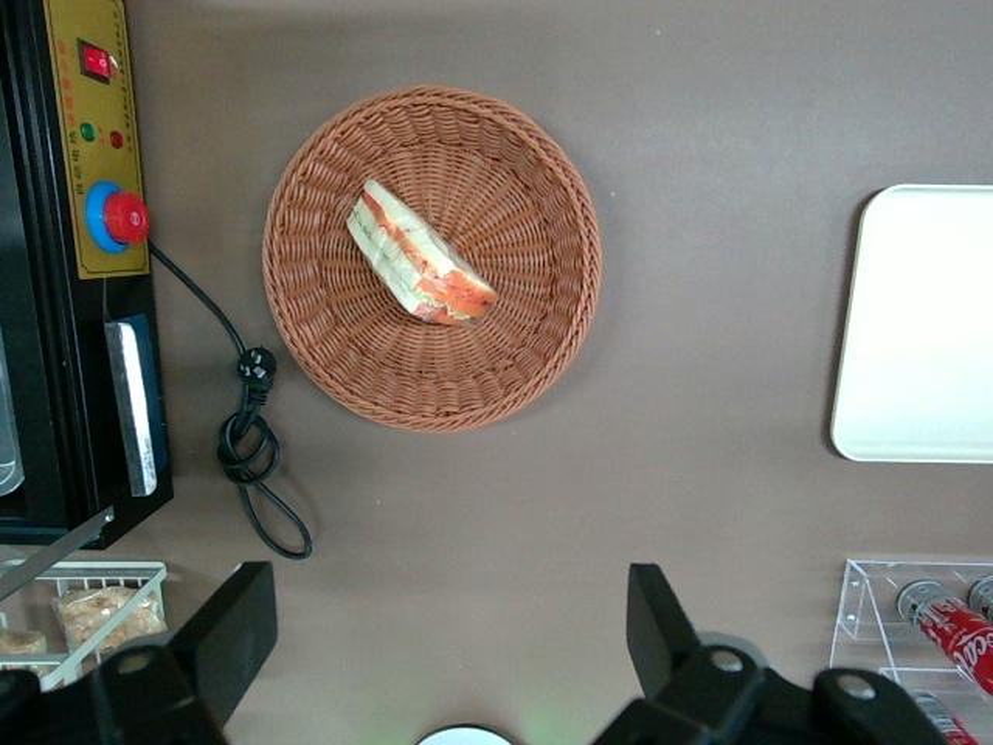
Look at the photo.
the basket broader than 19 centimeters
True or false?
true

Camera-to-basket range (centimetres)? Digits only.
57.4

